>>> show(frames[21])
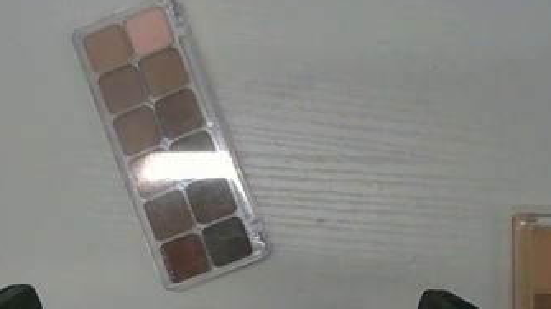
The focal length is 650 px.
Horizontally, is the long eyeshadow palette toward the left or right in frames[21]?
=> Left.
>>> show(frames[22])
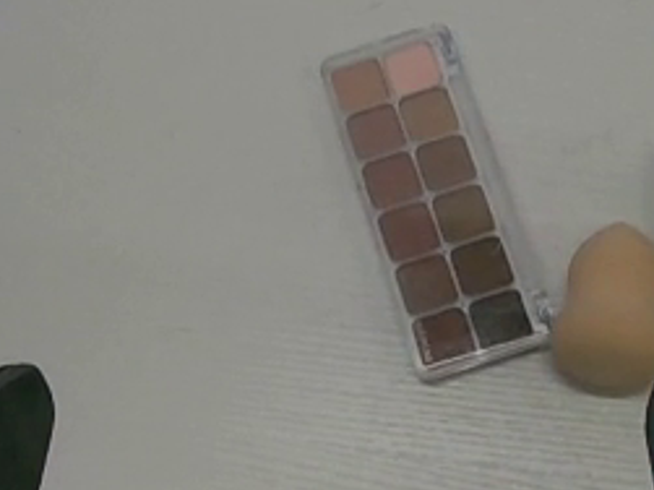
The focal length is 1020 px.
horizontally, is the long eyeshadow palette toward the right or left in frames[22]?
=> Right.
